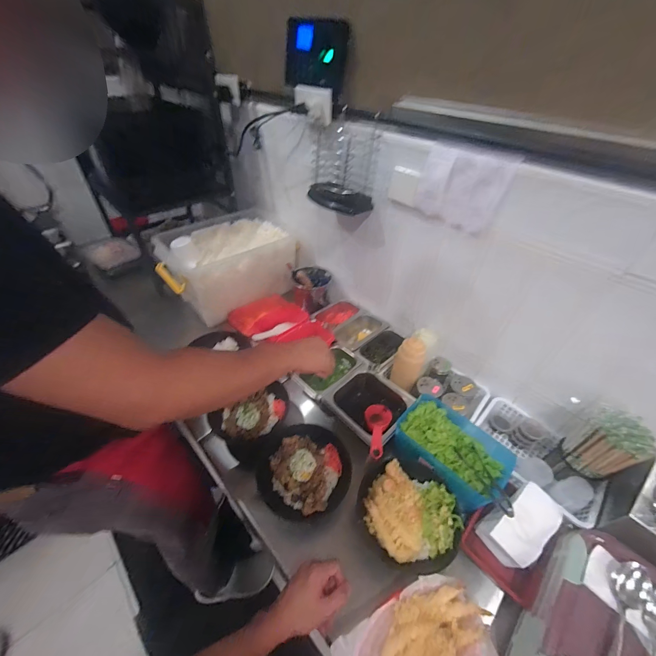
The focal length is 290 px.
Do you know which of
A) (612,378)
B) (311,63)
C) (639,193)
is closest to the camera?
(639,193)

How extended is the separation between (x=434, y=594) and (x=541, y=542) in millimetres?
205

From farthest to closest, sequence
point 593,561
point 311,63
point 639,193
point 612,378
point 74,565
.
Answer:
point 74,565 > point 311,63 > point 612,378 > point 593,561 > point 639,193

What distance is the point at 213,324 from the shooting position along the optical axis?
0.96 m

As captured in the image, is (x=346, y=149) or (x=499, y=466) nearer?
(x=499, y=466)

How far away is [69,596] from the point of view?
1.04 meters

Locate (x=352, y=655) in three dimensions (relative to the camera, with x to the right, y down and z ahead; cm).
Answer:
(3.5, 46.8, 42.2)

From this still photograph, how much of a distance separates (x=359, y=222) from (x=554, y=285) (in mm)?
470

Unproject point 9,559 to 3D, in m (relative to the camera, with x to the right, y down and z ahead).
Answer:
(-1.154, 0.839, 1.067)

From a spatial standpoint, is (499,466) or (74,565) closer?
(499,466)

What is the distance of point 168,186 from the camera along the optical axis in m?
1.34

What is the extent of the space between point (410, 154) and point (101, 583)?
171.4 centimetres

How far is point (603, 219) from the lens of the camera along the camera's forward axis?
1.544ft

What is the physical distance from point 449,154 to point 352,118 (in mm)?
272

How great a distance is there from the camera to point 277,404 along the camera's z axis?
2.315ft

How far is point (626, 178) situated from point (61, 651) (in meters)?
1.94

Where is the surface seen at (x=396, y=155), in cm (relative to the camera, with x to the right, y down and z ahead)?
(15.2, -38.3, 65.5)

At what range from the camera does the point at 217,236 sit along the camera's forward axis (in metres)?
1.03

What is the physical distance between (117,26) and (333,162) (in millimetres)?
951

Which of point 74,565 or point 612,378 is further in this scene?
point 74,565

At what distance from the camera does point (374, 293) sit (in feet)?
2.97

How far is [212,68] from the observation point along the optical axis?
0.92 metres

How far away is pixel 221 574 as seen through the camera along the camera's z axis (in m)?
0.99
